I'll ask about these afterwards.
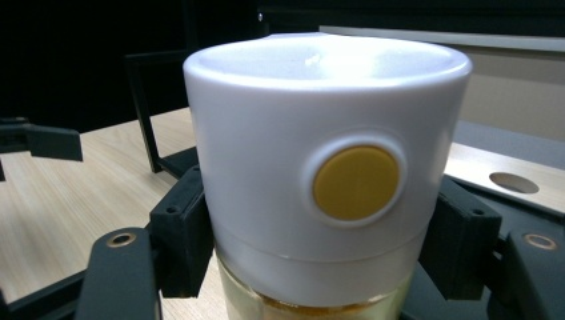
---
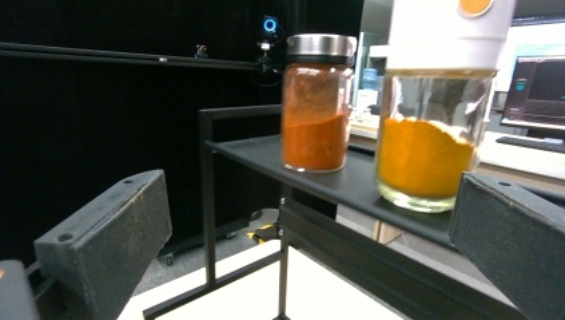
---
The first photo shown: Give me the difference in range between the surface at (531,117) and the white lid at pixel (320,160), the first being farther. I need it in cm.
120.7 cm
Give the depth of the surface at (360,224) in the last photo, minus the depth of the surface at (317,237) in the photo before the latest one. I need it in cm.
203.1 cm
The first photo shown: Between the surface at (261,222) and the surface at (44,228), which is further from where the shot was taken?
The surface at (44,228)
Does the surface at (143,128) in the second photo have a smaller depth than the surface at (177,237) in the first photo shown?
No
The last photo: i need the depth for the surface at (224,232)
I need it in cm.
164.8 cm
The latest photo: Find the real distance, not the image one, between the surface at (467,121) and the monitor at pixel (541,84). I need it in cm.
178.3 cm
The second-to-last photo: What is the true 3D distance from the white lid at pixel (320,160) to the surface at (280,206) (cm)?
1.2 cm
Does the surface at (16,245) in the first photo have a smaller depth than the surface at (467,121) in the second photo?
No
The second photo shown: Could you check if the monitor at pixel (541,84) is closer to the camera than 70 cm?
No
